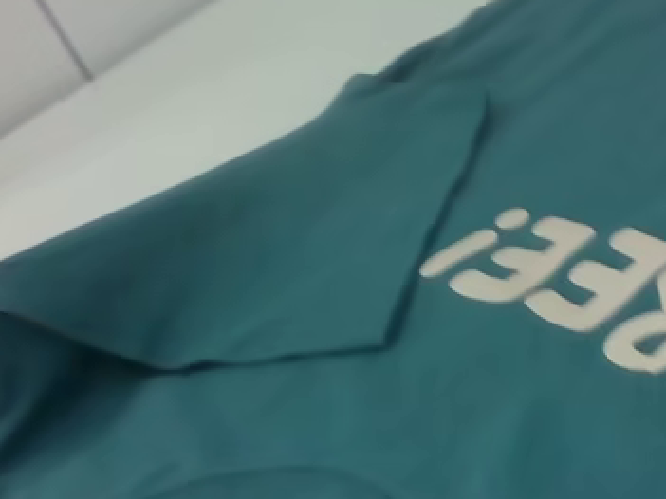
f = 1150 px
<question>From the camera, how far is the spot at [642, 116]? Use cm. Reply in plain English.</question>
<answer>The spot at [642, 116] appears at a camera distance of 49.1 cm.</answer>
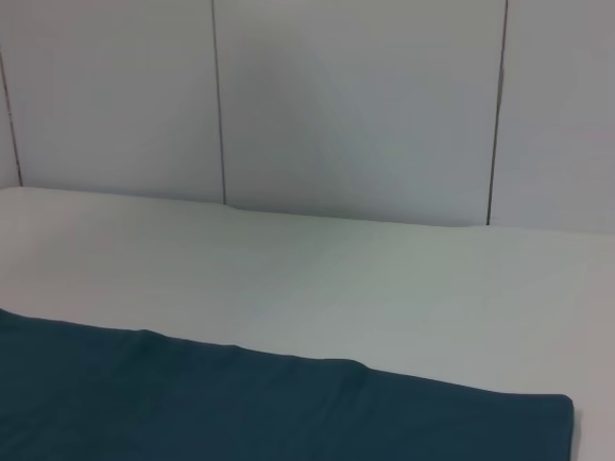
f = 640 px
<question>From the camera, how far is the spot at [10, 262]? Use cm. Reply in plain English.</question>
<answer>The spot at [10, 262] appears at a camera distance of 74.6 cm.</answer>
